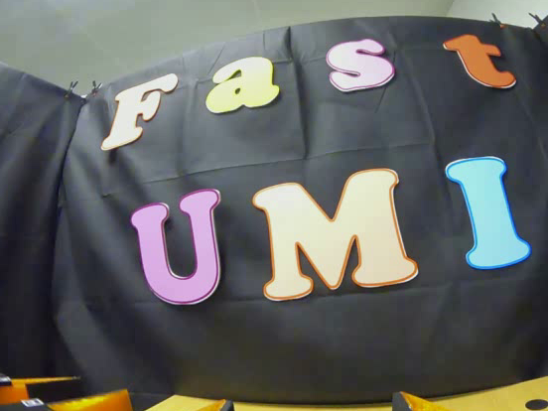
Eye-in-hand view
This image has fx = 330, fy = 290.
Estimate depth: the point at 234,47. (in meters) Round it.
0.99 meters

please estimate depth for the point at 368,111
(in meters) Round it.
0.80 meters

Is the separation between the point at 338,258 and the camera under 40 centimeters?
no

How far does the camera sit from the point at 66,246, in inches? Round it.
36 inches

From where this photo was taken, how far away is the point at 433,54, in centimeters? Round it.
80 centimeters

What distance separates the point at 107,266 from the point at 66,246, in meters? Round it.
0.23 meters

